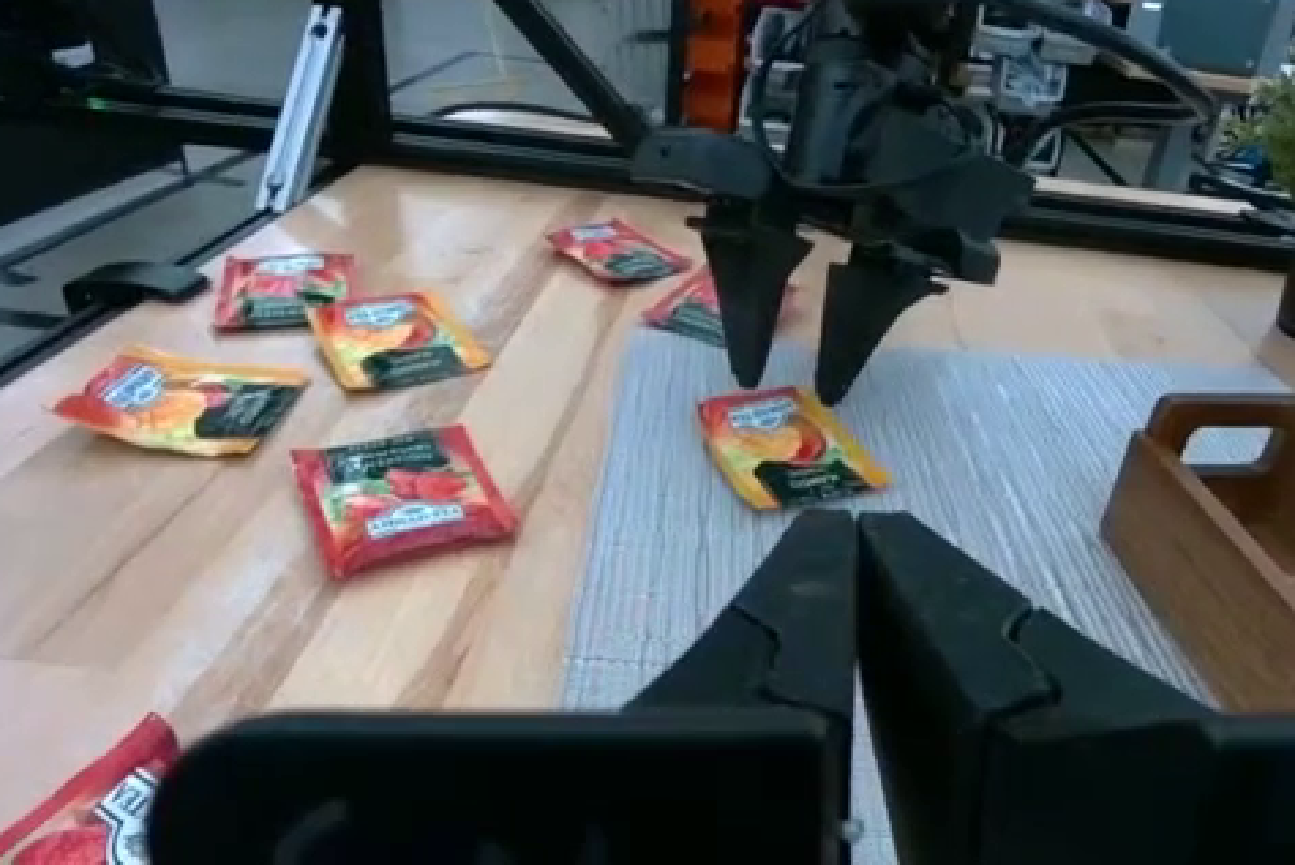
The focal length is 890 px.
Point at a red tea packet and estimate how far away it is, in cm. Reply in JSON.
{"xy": [399, 495], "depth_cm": 32.1}
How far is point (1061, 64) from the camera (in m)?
1.962
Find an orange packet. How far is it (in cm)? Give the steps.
Location: (393, 342)
Opposite edges: (323, 349), (467, 331)
Apparent size = sqrt((467 - 323)**2 + (349 - 331)**2) = 145 px
Physical size ~ 6.5 cm
Depth = focal length * physical size / apparent size = 890 * 6.5 / 145 = 39.9 cm
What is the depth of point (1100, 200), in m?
0.697
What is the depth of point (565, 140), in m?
0.665
